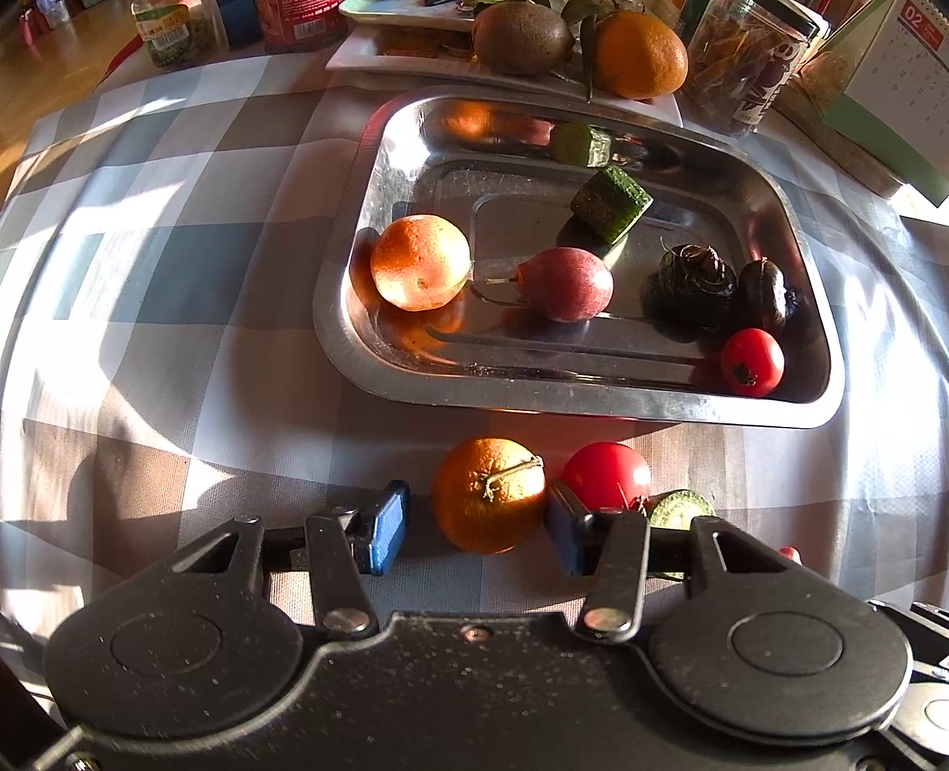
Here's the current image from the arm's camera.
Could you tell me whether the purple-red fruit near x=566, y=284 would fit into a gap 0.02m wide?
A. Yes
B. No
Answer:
B
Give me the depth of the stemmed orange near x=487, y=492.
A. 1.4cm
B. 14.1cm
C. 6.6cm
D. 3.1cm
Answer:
B
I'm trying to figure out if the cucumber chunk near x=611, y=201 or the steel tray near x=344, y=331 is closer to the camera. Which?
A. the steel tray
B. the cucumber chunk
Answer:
A
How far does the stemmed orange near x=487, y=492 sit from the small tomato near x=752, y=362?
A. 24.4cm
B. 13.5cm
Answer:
B
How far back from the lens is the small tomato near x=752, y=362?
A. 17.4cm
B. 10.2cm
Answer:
A
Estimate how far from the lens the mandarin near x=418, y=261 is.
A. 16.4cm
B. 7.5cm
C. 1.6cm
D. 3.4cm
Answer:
A
